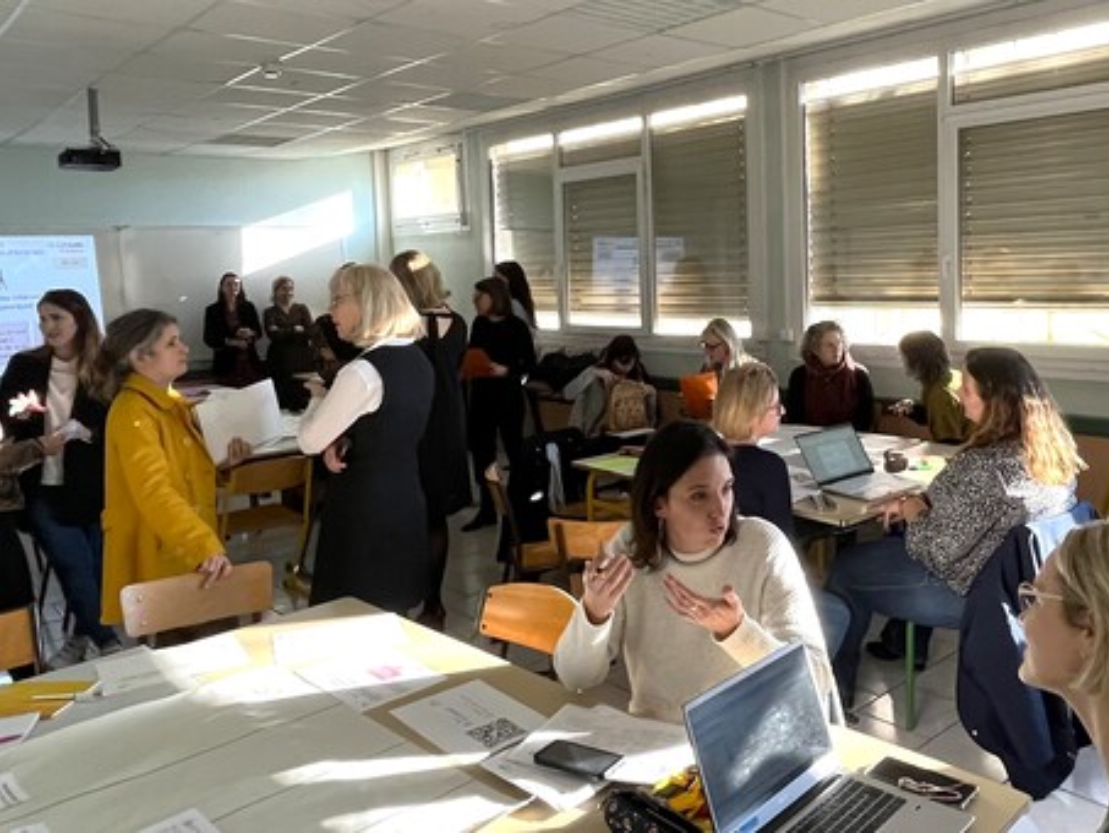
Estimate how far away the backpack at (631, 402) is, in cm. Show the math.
Edges: (627, 378), (627, 432)
True span ≈ 29.3 cm
Span in pixels = 432 - 378 = 54 px
Focal length ≈ 990 px
Distance = focal length × true span / span in pixels = 990 × 29.3 / 54 = 537.2 cm
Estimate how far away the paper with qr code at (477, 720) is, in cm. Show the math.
Edges: (390, 711), (545, 721)
True span ≈ 28.3 cm
Span in pixels = √((545 - 390)² + (721 - 711)²) = 155 px
Distance = focal length × true span / span in pixels = 990 × 28.3 / 155 = 180.8 cm
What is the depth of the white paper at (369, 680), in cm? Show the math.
Edges: (294, 672), (444, 678)
True span ≈ 30.5 cm
Span in pixels = √((444 - 294)² + (678 - 672)²) = 150 px
Distance = focal length × true span / span in pixels = 990 × 30.5 / 150 = 201.3 cm
